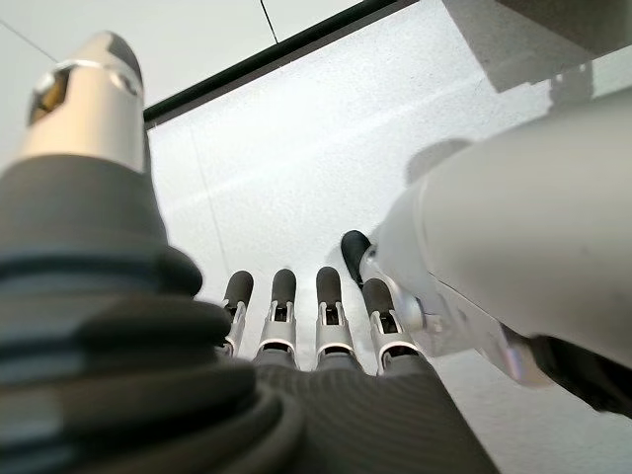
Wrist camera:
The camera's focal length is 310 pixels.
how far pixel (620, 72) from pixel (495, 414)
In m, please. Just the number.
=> 0.721
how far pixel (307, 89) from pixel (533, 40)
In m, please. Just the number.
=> 0.487
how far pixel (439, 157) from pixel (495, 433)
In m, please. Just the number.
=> 0.551
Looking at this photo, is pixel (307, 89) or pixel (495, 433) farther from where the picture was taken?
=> pixel (307, 89)
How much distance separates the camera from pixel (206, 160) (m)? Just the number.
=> 0.778
